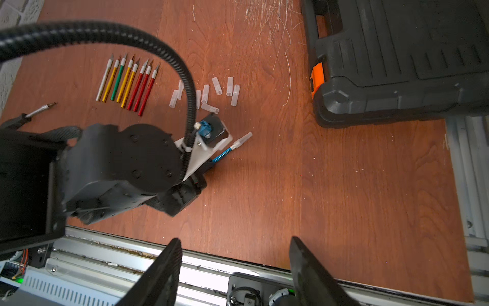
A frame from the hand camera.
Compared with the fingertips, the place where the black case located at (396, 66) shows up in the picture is higher.
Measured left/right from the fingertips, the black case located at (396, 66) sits 22.3 cm right.
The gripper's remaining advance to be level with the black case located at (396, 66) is 20.2 cm.
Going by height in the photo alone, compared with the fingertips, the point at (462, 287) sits lower.
